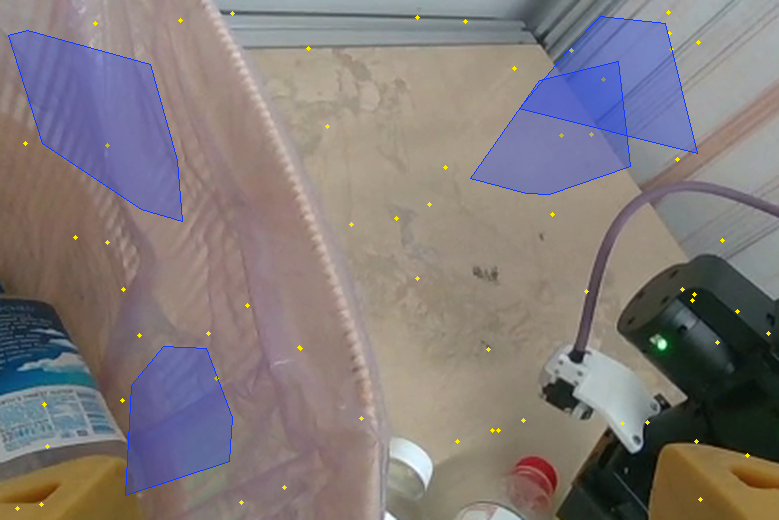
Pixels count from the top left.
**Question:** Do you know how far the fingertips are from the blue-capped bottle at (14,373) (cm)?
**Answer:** 19.8 cm.

